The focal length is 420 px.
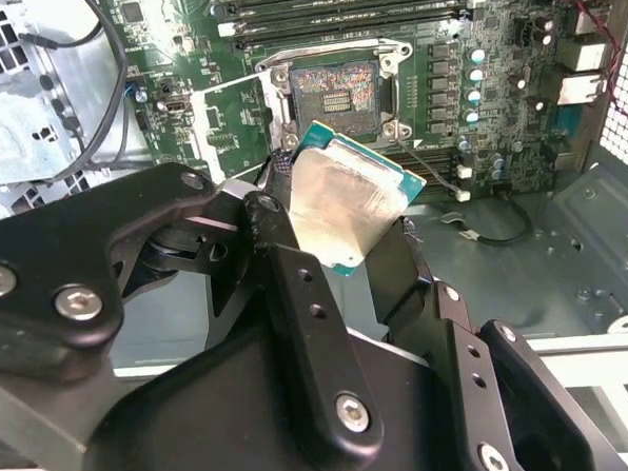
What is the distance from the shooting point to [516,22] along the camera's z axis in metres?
0.257

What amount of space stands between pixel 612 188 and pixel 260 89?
228mm

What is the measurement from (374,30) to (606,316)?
20.9 centimetres

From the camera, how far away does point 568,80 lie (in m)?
0.250

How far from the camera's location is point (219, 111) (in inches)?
11.57

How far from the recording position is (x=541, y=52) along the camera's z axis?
0.267m

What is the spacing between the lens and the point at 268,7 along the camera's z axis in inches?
9.93

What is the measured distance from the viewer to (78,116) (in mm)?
310

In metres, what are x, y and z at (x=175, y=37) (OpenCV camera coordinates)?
(-0.089, -0.127, 0.265)

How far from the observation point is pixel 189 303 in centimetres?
27.6

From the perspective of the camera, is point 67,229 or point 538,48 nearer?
point 67,229

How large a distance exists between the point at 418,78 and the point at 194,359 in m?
0.261

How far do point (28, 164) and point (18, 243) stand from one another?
8.04 inches

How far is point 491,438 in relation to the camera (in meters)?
0.071

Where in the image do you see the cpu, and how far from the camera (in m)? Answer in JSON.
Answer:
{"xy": [344, 197], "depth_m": 0.144}

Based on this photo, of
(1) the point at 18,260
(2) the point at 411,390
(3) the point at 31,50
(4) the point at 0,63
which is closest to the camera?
(1) the point at 18,260

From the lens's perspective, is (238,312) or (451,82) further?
(451,82)

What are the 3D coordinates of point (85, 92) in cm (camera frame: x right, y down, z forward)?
(-16.7, -10.5, 30.0)
